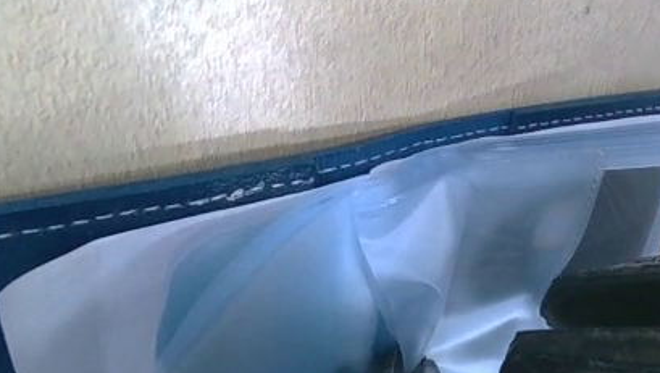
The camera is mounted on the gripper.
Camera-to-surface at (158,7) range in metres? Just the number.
0.096
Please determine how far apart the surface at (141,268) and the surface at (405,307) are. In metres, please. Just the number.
0.052
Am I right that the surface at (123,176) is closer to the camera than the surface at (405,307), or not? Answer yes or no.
Yes
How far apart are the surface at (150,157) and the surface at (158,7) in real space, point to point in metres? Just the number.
0.021
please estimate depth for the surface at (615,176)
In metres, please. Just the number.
0.152
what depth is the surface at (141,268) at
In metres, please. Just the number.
0.109
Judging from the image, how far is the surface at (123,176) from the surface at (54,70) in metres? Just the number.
0.017
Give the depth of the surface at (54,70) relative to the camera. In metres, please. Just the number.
0.094
